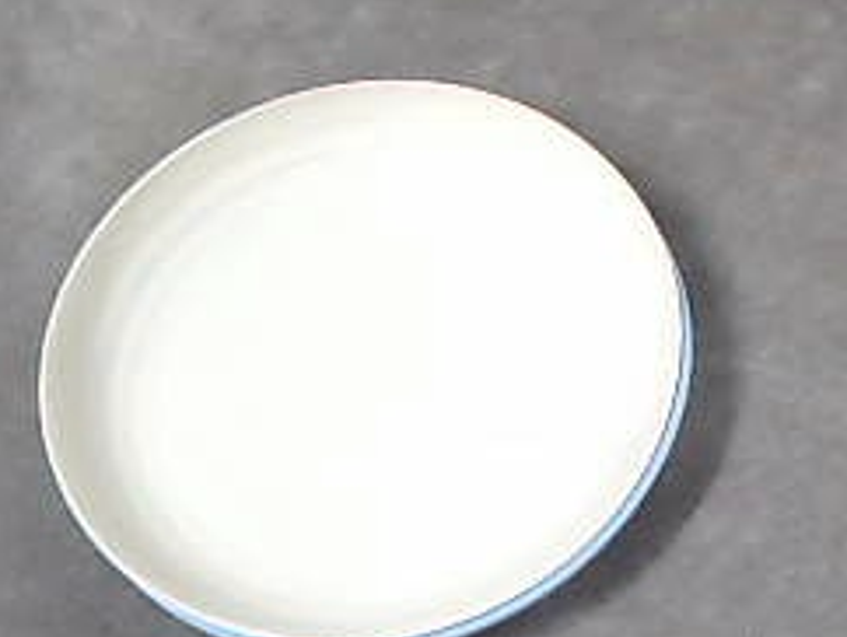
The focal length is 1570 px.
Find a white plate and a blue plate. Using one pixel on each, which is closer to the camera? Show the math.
White plate: at (362, 358), depth: about 51.0 cm
Blue plate: at (631, 477), depth: about 46.3 cm
Compare the depths: 46.3 < 51.0
Closer to the camera: blue plate
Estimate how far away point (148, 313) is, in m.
0.537
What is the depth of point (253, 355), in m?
0.520
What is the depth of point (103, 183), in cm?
58.3
